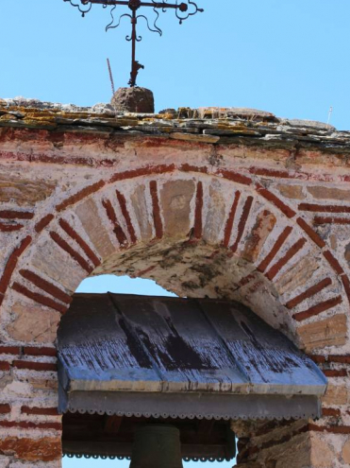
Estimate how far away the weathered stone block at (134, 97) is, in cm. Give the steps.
Opposite edges: (110, 99), (154, 101)
Real span ≈ 30.0 cm
Apparent span = sqrt((154 - 110)^2 + (101 - 99)^2) = 44 px
Focal length ≈ 2320 px
Distance = focal length * real span / apparent span = 2320 * 30.0 / 44 = 1581.8 cm
